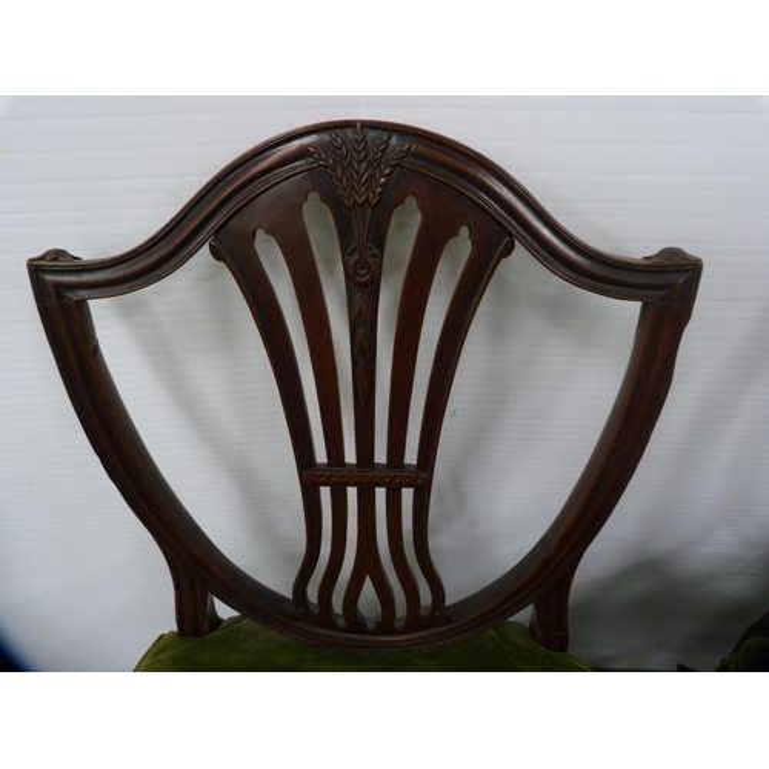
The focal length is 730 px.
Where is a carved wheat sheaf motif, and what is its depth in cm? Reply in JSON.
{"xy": [360, 259], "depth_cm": 50.9}
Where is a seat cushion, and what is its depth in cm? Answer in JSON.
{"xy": [308, 657], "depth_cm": 67.9}
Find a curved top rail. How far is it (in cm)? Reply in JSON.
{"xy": [419, 157], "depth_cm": 48.9}
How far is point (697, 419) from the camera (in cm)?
70.9
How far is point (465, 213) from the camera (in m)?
0.502
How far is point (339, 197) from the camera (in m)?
0.497
